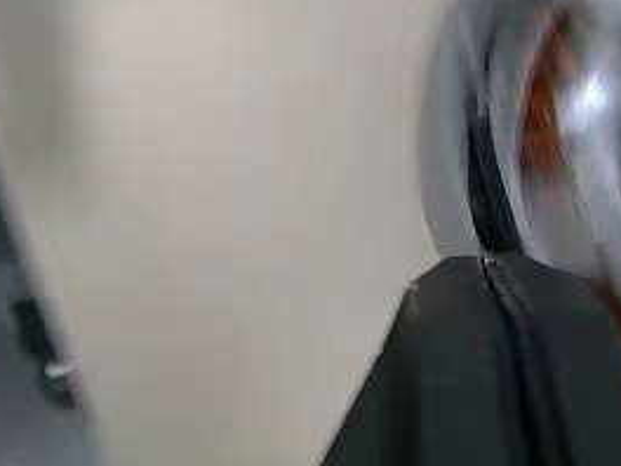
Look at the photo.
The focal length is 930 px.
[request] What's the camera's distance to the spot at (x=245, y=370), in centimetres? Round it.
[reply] 15
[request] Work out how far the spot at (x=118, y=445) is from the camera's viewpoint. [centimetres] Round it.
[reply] 15
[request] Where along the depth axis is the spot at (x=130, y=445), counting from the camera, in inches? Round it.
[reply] 6
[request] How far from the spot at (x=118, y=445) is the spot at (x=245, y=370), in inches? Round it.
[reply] 1
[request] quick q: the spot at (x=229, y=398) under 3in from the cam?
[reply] No.
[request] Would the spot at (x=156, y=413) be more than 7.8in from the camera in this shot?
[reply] No.
